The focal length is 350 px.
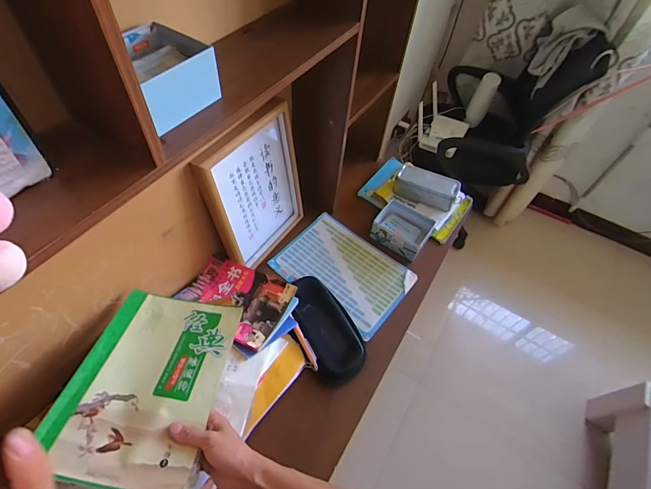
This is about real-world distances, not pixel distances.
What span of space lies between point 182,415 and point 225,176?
37.9 cm

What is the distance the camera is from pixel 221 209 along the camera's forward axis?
63.1cm

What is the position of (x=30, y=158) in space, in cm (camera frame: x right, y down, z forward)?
(-25.3, -7.4, 29.3)

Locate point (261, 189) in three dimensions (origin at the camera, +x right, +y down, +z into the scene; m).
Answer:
(-0.136, -0.115, 0.735)

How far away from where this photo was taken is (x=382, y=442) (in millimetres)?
1325

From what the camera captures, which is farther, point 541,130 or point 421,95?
point 421,95

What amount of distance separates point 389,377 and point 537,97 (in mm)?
1215

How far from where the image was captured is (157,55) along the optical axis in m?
0.365

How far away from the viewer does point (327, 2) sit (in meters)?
0.548

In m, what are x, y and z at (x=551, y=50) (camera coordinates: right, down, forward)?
(0.801, -0.689, 1.272)

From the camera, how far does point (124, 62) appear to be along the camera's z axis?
0.849 feet

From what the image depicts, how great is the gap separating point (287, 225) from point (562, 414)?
1.279 m

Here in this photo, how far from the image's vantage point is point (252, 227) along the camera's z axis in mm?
757

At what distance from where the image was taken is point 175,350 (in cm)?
51.7

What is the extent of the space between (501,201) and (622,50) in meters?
0.668

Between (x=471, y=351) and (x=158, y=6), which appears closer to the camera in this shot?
(x=158, y=6)

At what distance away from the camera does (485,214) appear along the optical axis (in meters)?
1.789

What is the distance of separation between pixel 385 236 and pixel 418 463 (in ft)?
3.090

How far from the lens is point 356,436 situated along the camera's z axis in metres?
1.336

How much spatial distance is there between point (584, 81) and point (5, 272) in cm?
154.8

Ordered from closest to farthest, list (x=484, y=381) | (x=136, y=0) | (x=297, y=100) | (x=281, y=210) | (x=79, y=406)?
(x=136, y=0) < (x=79, y=406) < (x=297, y=100) < (x=281, y=210) < (x=484, y=381)

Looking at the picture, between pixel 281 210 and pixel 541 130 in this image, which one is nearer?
pixel 281 210

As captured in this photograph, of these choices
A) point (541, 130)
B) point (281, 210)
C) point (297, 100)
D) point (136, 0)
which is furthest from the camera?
point (541, 130)
